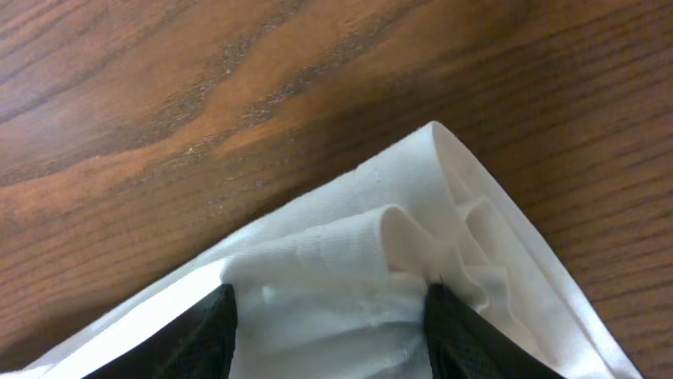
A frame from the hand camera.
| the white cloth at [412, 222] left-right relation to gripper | right |
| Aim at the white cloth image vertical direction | up |
